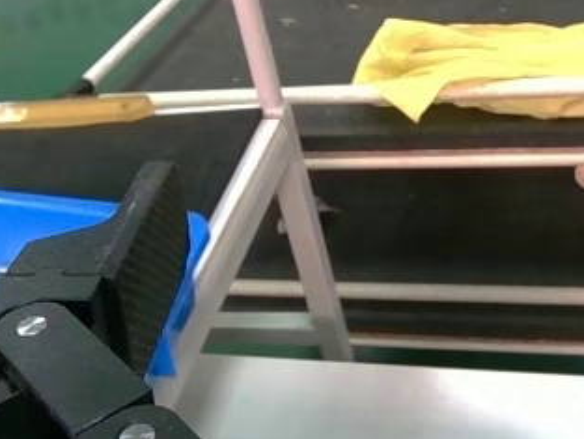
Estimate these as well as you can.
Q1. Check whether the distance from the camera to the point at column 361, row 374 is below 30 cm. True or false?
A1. false

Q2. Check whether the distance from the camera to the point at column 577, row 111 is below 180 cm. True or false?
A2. true

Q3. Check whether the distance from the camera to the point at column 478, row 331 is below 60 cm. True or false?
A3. false

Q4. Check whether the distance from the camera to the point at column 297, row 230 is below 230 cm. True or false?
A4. true

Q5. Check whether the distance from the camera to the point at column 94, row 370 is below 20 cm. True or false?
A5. true

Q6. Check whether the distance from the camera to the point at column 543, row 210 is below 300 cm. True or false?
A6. true

